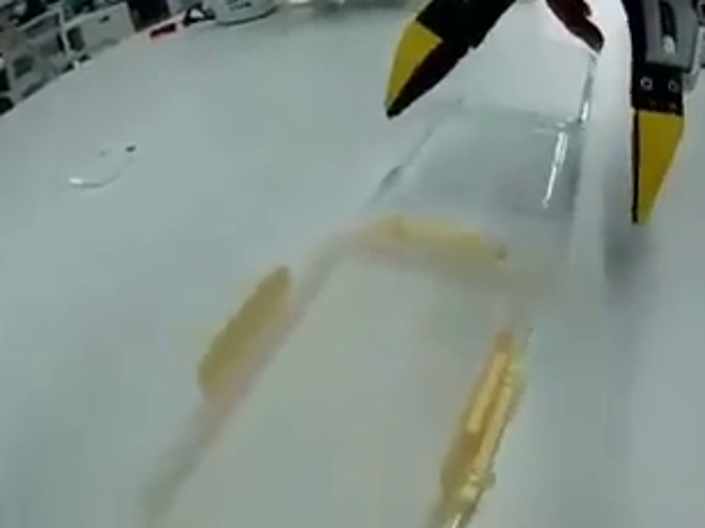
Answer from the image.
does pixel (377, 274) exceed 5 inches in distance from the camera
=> Yes.
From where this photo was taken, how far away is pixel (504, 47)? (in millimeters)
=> Roughly 518 millimeters.
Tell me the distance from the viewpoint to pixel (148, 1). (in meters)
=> Pixel (148, 1) sits about 4.174 meters away.
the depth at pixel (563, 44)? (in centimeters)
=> Somewhere near 53.2 centimeters.
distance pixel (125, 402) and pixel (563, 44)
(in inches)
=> Best guess: 23.8 inches.
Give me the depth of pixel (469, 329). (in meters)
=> The camera is 0.203 meters from pixel (469, 329).
